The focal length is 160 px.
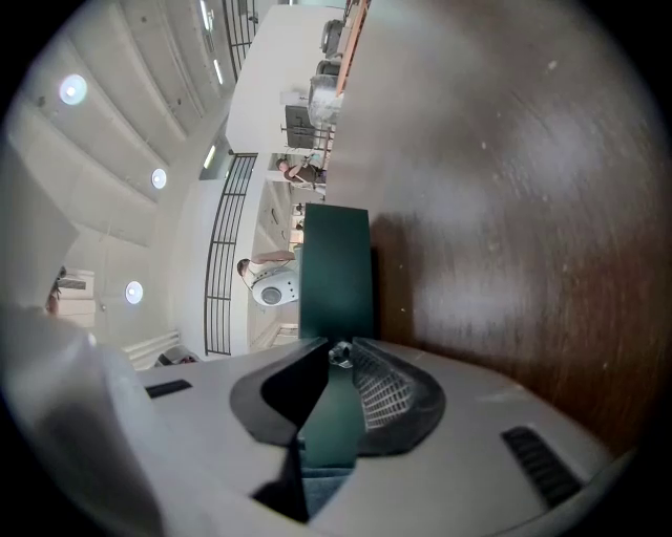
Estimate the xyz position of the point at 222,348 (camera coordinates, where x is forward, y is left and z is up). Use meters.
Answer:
(3.545, 3.257, -2.336)

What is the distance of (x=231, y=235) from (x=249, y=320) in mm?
2415

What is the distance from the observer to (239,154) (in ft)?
13.27

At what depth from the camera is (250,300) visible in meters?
3.95

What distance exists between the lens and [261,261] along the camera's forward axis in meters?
1.45

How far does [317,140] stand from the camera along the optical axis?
332.9 centimetres

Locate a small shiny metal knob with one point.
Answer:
(338, 353)

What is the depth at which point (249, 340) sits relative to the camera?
383.3 centimetres

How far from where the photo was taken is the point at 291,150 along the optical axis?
12.405ft

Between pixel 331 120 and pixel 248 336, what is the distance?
5.09 m

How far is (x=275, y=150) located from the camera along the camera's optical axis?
3.95 meters

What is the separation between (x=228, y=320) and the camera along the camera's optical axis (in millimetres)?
3679

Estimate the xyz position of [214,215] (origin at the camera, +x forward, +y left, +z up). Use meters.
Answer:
(3.819, 3.608, 1.469)

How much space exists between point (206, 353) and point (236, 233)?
357.0 centimetres

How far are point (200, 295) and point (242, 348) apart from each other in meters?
1.88
